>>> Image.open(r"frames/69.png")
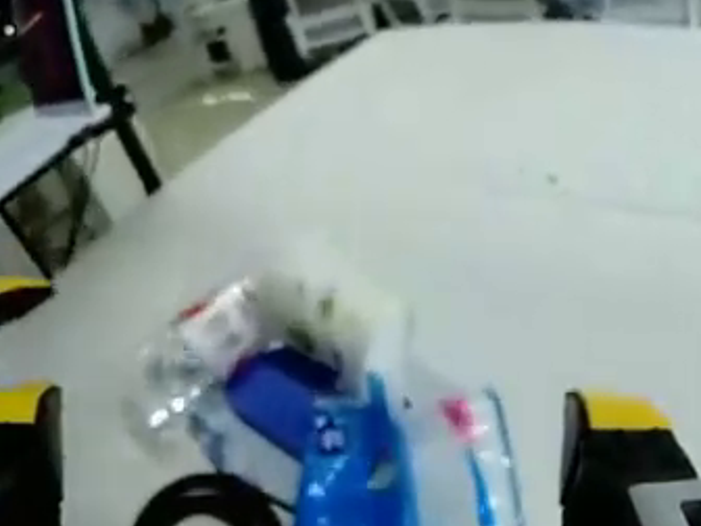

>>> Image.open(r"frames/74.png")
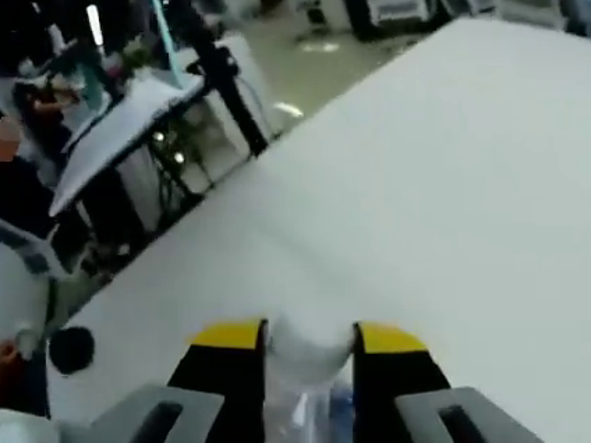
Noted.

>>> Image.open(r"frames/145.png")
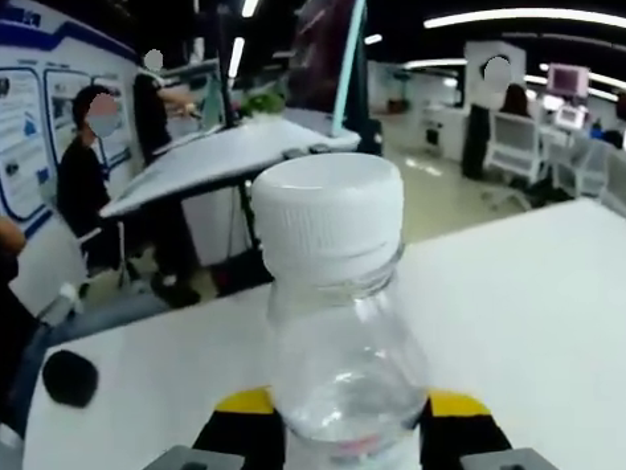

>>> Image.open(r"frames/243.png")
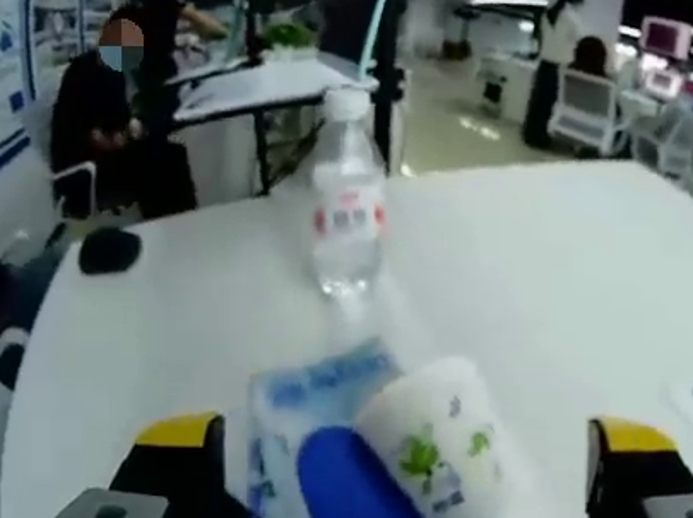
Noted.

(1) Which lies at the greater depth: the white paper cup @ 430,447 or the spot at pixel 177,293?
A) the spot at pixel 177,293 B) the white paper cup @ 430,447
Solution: A)
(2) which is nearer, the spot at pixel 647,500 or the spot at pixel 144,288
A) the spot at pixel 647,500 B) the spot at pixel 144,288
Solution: A)
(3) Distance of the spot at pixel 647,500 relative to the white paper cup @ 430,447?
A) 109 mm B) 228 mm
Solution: A)
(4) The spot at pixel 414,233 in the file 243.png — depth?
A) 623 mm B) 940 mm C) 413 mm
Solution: C)
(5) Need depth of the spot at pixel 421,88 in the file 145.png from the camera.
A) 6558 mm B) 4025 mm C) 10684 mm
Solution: B)
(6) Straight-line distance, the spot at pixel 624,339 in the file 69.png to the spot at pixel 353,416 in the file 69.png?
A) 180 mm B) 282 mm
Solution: A)
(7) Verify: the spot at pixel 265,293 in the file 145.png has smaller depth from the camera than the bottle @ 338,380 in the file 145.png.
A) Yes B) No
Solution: B)
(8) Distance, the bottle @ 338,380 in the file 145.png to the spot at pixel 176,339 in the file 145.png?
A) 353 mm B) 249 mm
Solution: B)
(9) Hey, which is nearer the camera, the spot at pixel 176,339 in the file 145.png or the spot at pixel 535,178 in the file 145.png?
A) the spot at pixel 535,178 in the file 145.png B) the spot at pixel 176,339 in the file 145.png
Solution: B)
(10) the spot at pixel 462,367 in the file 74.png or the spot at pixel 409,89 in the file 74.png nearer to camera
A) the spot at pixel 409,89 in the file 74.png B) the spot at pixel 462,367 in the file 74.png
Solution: B)
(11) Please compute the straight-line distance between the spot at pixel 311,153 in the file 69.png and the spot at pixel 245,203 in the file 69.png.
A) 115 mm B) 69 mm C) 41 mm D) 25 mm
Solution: A)
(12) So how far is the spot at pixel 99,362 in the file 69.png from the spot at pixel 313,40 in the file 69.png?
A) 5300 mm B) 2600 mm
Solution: B)
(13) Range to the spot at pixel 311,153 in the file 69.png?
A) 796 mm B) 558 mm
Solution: B)
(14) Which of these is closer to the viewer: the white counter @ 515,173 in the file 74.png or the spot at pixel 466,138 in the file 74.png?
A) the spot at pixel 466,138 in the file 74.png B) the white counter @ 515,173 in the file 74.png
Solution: B)
